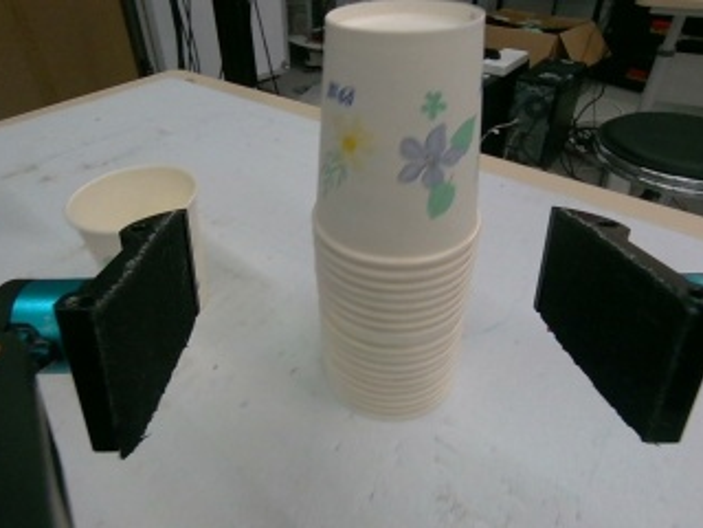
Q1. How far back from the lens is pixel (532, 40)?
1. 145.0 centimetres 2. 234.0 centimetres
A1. 2

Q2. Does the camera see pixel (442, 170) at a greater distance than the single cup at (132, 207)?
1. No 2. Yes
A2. 1

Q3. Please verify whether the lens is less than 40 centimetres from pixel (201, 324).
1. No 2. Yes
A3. 2

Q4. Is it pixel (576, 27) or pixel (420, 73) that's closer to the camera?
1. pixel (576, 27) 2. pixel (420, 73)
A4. 2

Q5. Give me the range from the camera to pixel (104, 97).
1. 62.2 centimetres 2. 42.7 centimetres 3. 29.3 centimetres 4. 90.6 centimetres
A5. 1

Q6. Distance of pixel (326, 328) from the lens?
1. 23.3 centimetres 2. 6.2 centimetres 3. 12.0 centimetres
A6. 1

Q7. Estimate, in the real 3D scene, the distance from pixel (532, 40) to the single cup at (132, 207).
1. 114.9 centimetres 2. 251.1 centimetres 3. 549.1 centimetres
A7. 2

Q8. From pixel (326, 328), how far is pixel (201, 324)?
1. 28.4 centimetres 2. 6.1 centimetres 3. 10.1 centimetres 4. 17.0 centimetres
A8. 3

